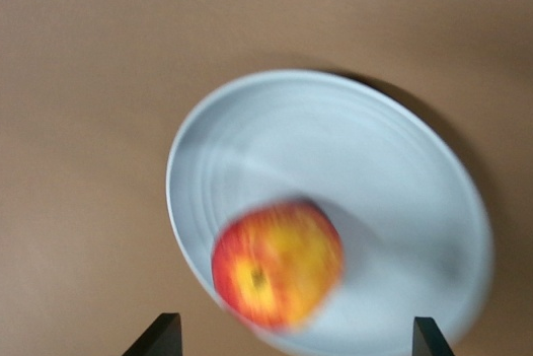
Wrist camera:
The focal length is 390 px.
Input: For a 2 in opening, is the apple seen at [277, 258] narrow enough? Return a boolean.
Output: false
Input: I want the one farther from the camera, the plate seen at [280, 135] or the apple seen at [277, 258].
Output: plate
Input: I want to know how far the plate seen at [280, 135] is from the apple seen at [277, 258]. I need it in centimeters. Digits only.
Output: 7.5
